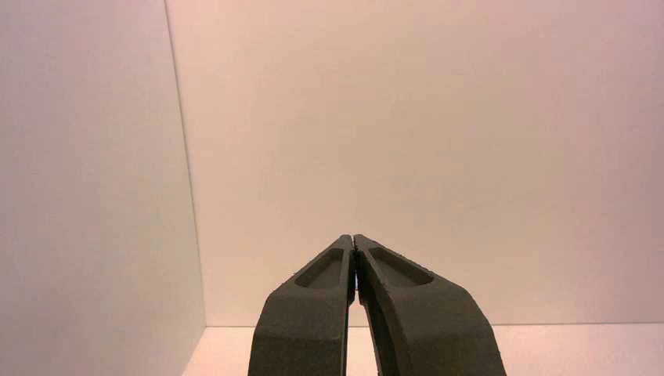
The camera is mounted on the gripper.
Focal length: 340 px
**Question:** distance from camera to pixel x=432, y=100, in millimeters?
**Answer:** ~539 millimetres.

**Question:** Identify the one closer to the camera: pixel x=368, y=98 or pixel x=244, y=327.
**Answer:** Pixel x=368, y=98.

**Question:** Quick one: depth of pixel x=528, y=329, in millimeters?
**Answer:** ~664 millimetres.

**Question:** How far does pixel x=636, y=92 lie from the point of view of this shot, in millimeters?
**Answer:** ~544 millimetres.

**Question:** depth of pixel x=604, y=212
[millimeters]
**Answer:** ~603 millimetres.

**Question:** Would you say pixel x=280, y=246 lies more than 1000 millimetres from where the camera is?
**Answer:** No.

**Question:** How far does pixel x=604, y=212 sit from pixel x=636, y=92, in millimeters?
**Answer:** ~207 millimetres.

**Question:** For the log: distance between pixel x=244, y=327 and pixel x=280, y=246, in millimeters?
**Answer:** ~196 millimetres.

